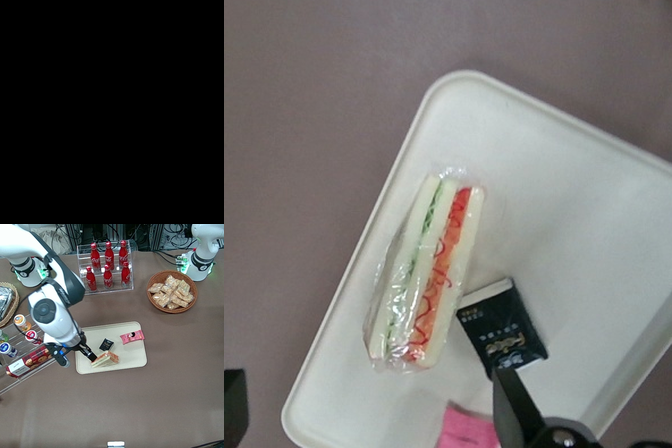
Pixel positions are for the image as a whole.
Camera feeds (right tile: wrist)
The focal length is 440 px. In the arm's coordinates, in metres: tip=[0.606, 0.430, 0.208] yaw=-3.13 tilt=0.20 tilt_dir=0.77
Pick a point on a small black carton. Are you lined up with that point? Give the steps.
Small black carton: pixel (501, 328)
Where the gripper would land: (422, 238)
Offset right in the image ≈ 0.060 m
Offset up in the image ≈ -0.079 m
Image right, in the arm's axes = (cos(yaw), sin(yaw)) = (cos(-3.13), sin(-3.13)) = (-1.000, -0.012)
Image up, in the arm's axes = (-sin(yaw), cos(yaw)) = (0.012, -1.000)
Move = offset right · image right + offset up · image up = 0.060 · (-1.000, -0.012) + (-0.079) · (0.012, -1.000) = (-0.061, 0.078) m
Target = tip + move = (0.606, 0.430) + (-0.061, 0.078) = (0.545, 0.508) m
Distance to move = √((-0.061)² + 0.078²) = 0.099 m
Lined up (within 0.02 m)? 0.099 ≥ 0.02, so no
